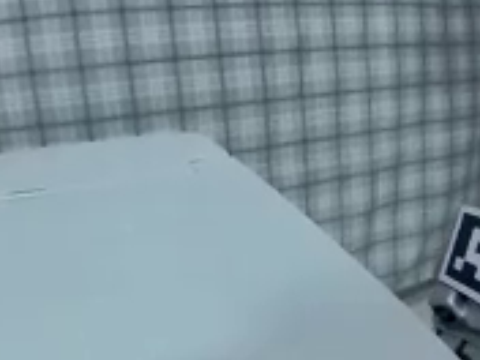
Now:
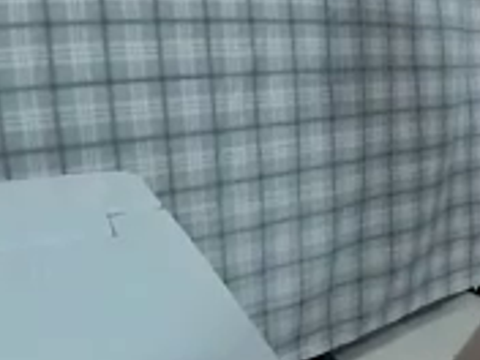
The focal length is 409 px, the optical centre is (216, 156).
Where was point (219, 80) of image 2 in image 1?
[269, 56]
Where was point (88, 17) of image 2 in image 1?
[156, 4]
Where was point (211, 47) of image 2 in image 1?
[261, 28]
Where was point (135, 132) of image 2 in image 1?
[198, 101]
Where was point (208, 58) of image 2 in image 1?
[259, 37]
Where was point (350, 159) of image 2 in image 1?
[385, 127]
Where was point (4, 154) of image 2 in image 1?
[88, 120]
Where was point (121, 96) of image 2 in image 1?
[186, 71]
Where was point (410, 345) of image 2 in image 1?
hidden
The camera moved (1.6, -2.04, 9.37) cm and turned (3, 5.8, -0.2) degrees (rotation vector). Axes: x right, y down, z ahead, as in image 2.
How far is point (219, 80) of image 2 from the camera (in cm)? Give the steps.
Same point in image 1: (269, 56)
Lens distortion: small
Corrected for the turn = (269, 56) rotated by (-3, -5.8, 0.2) degrees = (227, 79)
Disparity in x = 227 - 219 = 8 px, too small to triangulate
Estimated depth ≈ 59.8 cm
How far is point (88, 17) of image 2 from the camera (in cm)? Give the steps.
Same point in image 1: (156, 4)
Lens distortion: too large to triangulate
Estimated depth ≈ 51.2 cm
